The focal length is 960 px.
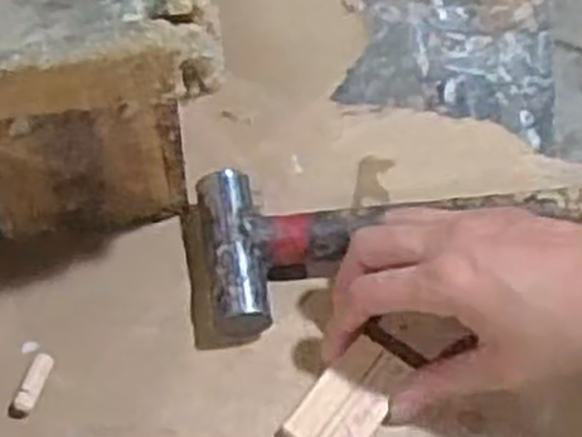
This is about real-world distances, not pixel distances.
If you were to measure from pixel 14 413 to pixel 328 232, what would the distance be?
0.18 m

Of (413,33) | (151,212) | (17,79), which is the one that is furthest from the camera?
(413,33)

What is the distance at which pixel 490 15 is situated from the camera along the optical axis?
61.0cm

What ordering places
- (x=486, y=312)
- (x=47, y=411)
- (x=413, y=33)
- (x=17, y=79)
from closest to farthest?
(x=17, y=79)
(x=486, y=312)
(x=47, y=411)
(x=413, y=33)

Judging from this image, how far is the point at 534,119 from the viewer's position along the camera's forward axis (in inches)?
22.52

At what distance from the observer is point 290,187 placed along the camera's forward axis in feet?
1.78

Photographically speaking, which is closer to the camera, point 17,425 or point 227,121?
point 17,425

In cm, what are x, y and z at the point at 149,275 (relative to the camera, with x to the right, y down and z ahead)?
(-7.6, 3.1, 51.4)

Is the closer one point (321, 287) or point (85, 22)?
point (85, 22)

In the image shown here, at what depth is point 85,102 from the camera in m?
0.41

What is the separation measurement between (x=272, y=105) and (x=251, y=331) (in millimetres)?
146

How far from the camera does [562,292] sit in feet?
1.36

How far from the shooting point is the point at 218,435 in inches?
18.39

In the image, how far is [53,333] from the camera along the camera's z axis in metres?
0.49

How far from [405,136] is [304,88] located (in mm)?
67

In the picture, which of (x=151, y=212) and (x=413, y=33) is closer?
(x=151, y=212)

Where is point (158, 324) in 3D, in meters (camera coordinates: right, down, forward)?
(-0.069, 0.055, 0.498)

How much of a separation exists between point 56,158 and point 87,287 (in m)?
0.09

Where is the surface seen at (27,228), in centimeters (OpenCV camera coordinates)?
(-14.0, 0.5, 50.0)

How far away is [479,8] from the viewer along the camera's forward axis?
0.61 m

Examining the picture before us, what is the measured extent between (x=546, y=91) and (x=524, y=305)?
0.20 metres

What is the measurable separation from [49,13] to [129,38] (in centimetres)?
5.6

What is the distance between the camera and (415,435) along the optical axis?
0.47m
